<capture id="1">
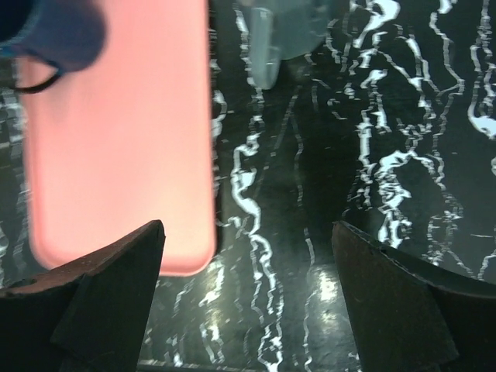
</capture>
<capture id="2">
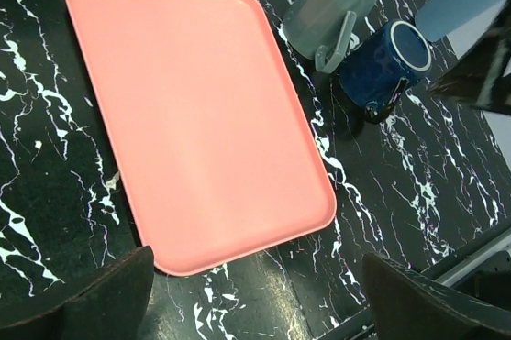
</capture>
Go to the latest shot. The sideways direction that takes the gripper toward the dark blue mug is right.
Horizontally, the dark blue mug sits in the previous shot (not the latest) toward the left.
